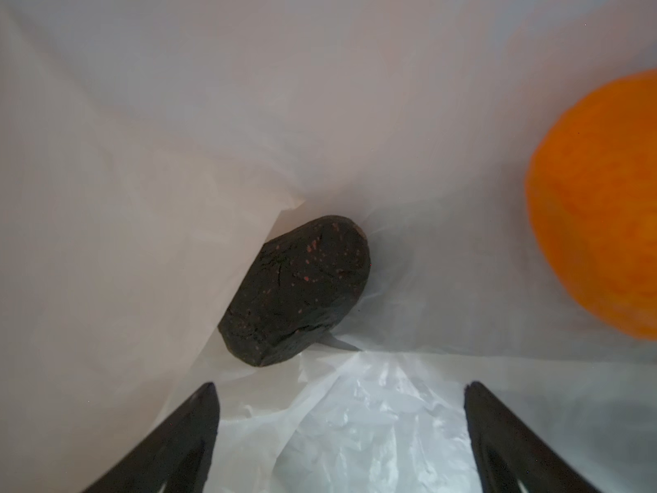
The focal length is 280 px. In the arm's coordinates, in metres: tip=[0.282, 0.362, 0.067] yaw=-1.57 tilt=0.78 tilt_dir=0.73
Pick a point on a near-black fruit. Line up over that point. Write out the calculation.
Near-black fruit: at (297, 294)
Where the gripper would land: (401, 359)
Offset right in the picture ≈ -0.028 m
Offset up in the picture ≈ 0.032 m
Picture right, in the arm's axes = (cos(yaw), sin(yaw)) = (cos(-1.57), sin(-1.57)) = (0.001, -1.000)
Picture up, in the arm's axes = (-sin(yaw), cos(yaw)) = (1.000, 0.001)
Move = offset right × picture right + offset up × picture up = -0.028 × (0.001, -1.000) + 0.032 × (1.000, 0.001) = (0.032, 0.028) m
Target = tip + move = (0.282, 0.362) + (0.032, 0.028) = (0.314, 0.390) m
Distance to move = √(0.032² + 0.028²) = 0.043 m
Lined up before moving (within 0.02 m)? 0.043 ≥ 0.02, so no
